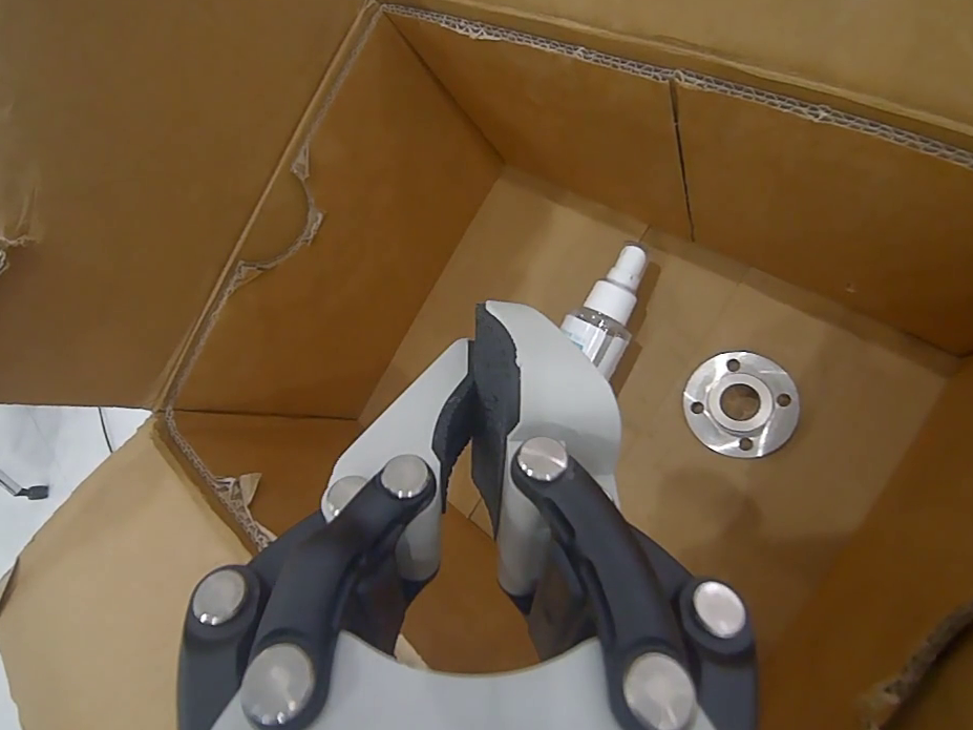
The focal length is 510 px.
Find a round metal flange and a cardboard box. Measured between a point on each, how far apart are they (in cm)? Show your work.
Round metal flange: pixel (739, 402), depth ~ 27.1 cm
Cardboard box: pixel (861, 67), depth ~ 12.6 cm
Difference in the image plane ~ 11.0 cm
Depth difference = 27.1 - 12.6 = 14.5 cm
Straight-line distance = sqrt(difference in the image plane**2 + depth difference**2) = sqrt(11.0**2 + 14.5**2) = 18.2 cm
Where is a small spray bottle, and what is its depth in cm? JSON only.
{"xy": [599, 329], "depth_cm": 28.1}
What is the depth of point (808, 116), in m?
0.143
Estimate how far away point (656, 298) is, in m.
0.304
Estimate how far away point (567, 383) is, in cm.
9.9
